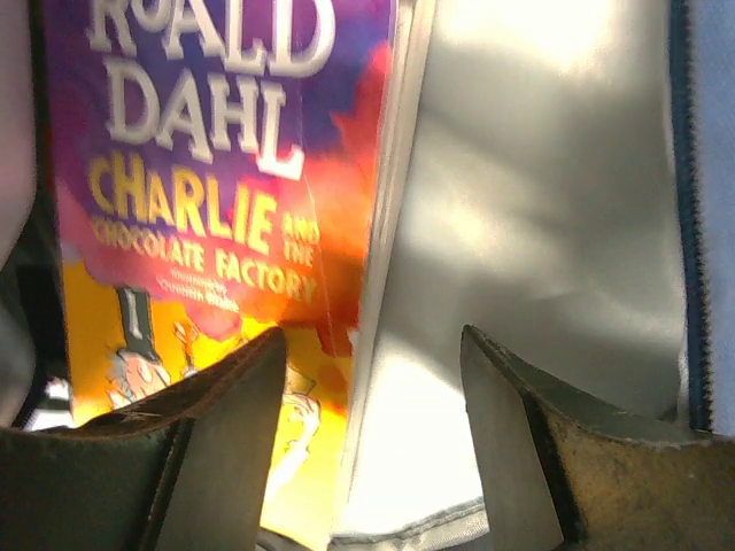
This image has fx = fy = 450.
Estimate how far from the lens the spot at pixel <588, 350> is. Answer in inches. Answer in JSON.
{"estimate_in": 5.6}
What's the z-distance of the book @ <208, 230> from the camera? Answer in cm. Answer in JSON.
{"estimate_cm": 14.3}
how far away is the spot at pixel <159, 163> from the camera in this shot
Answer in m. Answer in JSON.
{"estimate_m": 0.140}
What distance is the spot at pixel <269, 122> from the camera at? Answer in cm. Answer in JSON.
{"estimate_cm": 12.6}
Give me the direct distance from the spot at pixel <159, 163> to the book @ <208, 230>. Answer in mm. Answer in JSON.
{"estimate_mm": 25}
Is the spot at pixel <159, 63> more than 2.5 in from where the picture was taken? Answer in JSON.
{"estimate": true}
